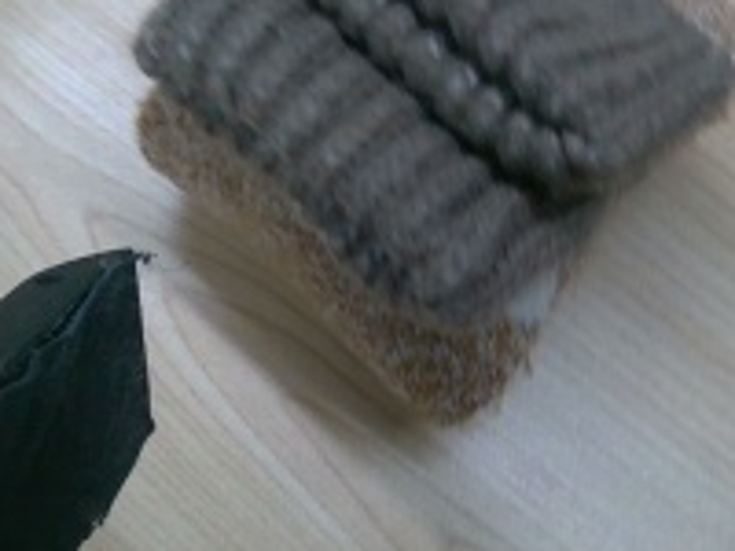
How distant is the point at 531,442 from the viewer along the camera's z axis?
19.3 centimetres

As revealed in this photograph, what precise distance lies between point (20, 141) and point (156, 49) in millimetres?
90

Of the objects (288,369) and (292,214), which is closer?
(292,214)

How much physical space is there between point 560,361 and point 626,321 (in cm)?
2.1

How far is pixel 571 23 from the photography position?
0.450ft

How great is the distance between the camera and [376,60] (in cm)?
13.7

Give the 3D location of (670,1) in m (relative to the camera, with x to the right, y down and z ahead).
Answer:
(0.066, -0.059, 0.167)

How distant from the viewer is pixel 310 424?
7.53 inches

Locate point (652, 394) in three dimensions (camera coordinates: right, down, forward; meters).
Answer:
(0.072, 0.030, 0.199)

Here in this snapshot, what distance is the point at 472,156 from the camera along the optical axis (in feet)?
0.43

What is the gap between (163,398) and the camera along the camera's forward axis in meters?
0.19

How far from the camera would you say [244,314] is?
19.9 cm

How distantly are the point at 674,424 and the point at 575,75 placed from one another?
10.8 cm

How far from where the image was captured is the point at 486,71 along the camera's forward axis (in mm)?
130

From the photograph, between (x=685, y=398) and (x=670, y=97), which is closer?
(x=670, y=97)

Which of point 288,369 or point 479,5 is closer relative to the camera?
point 479,5

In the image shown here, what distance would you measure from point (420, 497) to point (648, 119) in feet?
0.33

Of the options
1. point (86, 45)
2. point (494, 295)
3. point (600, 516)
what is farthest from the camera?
point (86, 45)

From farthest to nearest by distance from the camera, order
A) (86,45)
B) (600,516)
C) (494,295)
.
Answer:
(86,45) > (600,516) > (494,295)

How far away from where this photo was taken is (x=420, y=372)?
0.532 ft

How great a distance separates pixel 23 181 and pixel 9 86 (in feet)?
0.10

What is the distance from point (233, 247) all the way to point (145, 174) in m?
0.03

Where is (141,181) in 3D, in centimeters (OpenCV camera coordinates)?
(-5.8, -2.4, 20.8)
